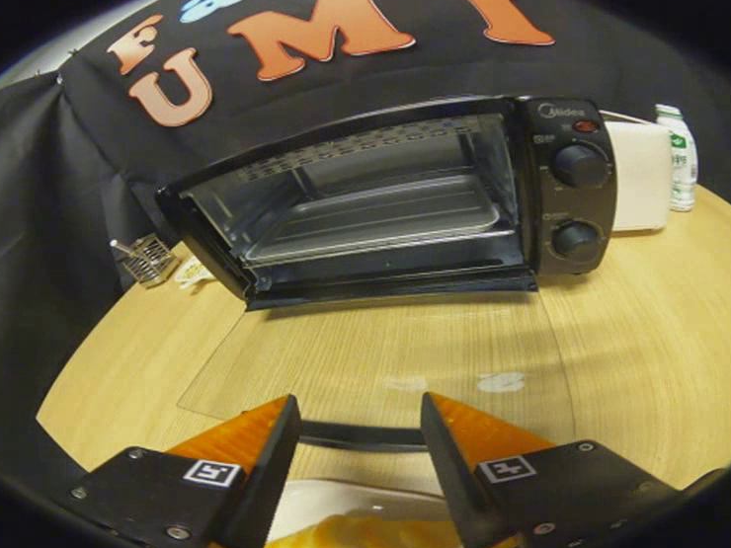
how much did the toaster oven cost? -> can't tell from the photo
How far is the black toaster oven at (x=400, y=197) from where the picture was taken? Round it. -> 0.32 meters
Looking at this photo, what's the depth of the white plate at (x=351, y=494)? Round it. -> 0.14 meters
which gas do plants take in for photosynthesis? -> carbon dioxide
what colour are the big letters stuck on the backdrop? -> they're mostly orange, with a bit of light blue too.
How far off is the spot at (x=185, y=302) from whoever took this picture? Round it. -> 0.43 meters
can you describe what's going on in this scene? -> a toaster oven sits on a wooden table with its door open, in front of a dark cloth backdrop with big cut-out letters on it. a gripper with two fingers reaches in from the bottom, and there's a dish with something yellow on it just below. a white bottle and a small wire holder stand off to the sides.
